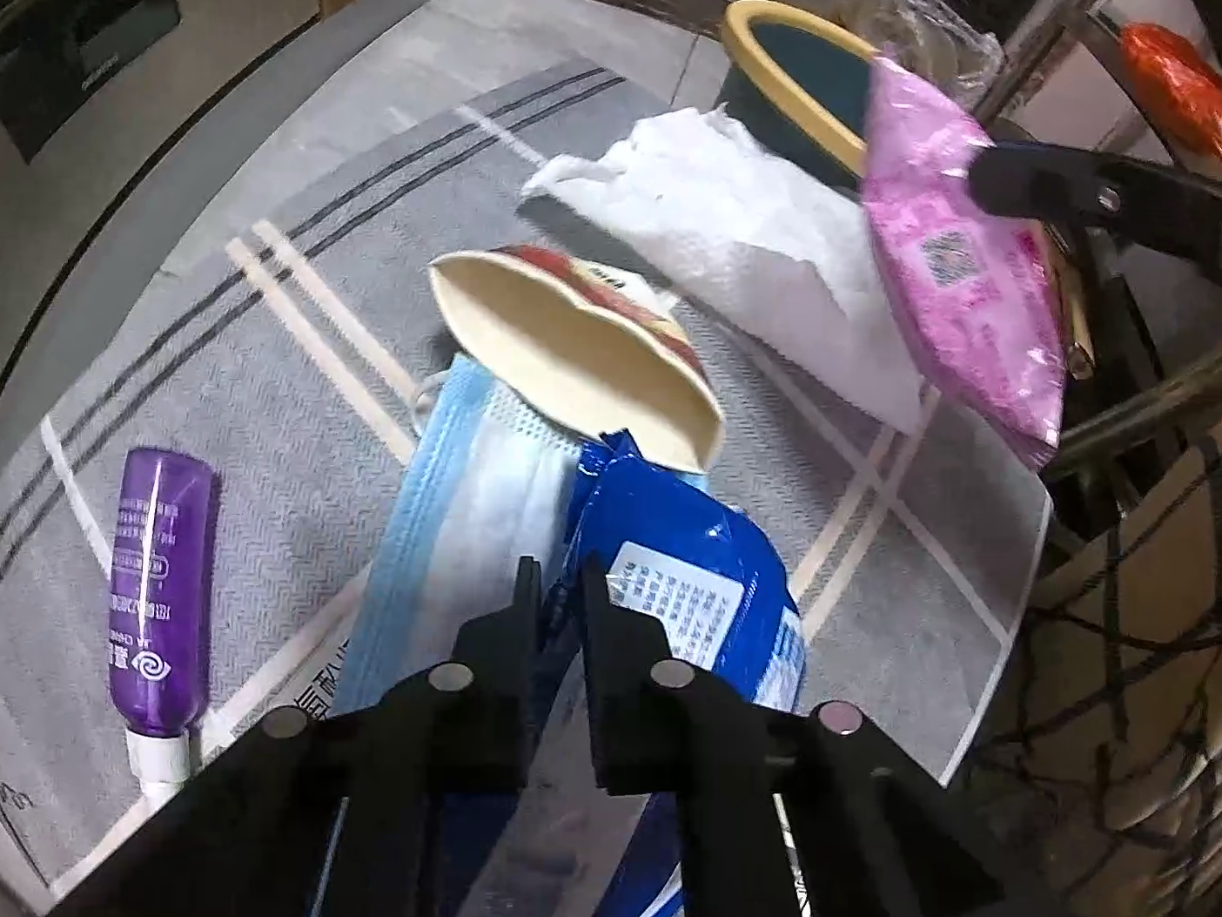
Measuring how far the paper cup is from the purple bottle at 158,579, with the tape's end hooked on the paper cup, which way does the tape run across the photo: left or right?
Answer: left
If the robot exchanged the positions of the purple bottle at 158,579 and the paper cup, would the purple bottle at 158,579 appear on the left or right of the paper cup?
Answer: right
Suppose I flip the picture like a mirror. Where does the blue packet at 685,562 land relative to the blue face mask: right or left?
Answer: left
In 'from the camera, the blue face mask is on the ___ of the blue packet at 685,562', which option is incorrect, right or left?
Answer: right
